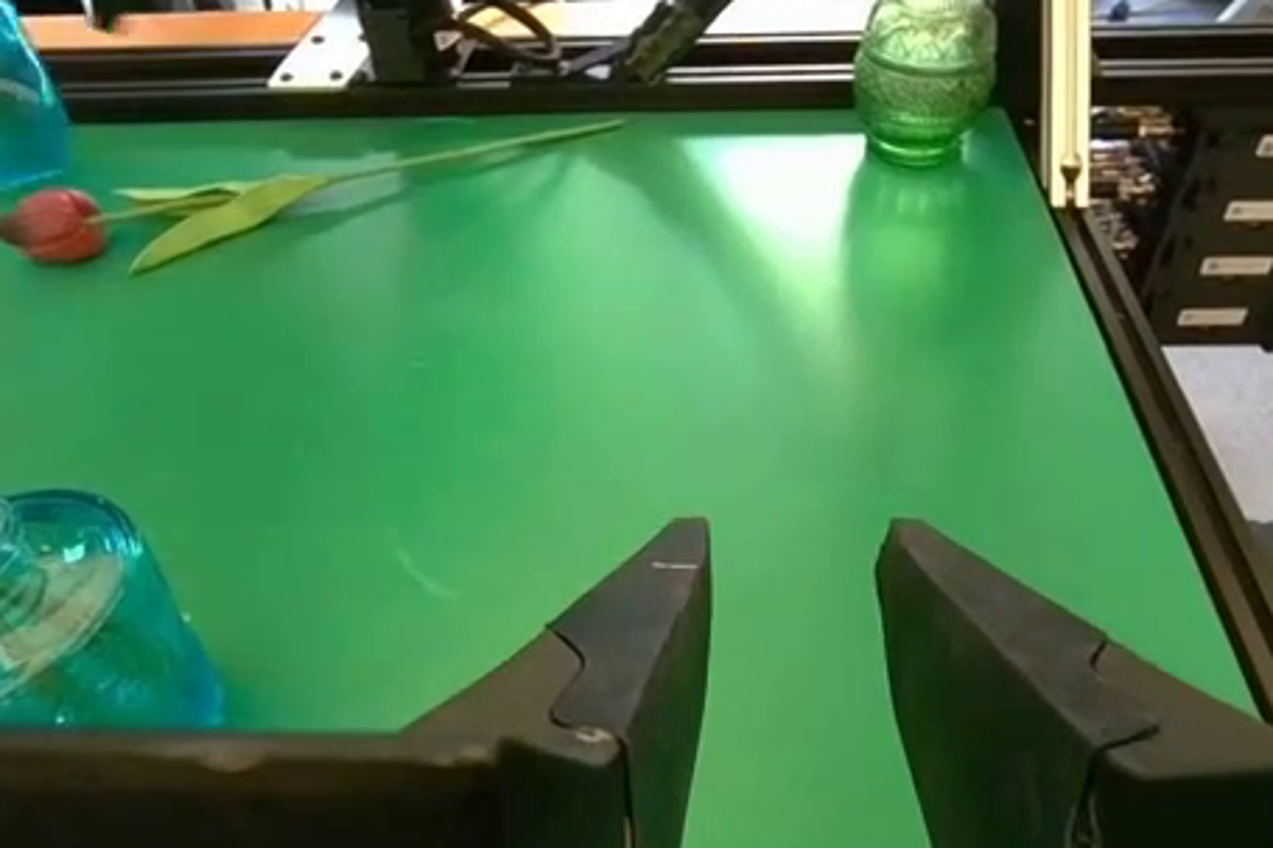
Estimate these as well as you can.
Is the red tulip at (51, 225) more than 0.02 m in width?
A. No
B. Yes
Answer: B.
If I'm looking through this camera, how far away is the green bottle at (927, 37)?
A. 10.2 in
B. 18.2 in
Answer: B.
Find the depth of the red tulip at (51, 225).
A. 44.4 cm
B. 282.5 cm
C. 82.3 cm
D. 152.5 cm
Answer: A.
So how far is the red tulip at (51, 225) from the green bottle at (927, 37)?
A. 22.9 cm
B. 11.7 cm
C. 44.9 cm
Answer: C.
